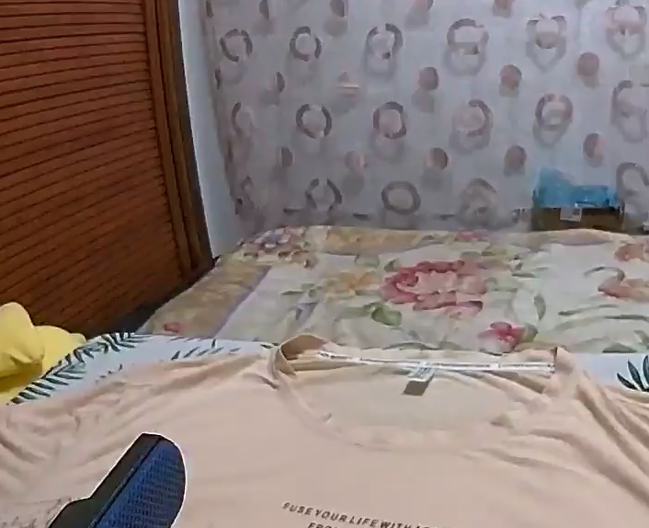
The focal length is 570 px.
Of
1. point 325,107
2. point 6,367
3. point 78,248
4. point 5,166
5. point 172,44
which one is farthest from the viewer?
point 325,107

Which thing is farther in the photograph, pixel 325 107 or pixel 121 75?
pixel 325 107

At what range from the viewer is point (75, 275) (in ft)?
3.69

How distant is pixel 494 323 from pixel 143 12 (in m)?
1.10

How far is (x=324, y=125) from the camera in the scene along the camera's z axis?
2.23 meters

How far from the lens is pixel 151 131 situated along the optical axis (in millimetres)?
1375

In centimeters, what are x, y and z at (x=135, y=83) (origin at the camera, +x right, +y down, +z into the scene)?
(-46.8, -42.9, 129.8)

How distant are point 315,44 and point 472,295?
1.35 m

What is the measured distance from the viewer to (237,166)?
2.41 metres

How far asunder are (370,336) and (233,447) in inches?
27.99

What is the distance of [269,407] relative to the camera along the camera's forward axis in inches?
16.93

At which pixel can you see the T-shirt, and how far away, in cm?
(429, 480), 32.6 cm

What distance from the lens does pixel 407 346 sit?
1025 millimetres

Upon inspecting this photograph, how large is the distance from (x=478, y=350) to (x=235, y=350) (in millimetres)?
587

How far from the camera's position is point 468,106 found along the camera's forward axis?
2022mm

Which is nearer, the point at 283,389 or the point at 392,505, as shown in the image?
the point at 392,505

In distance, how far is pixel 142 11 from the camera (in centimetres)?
128.1

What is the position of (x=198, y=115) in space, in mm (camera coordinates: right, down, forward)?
(-542, -613, 2328)
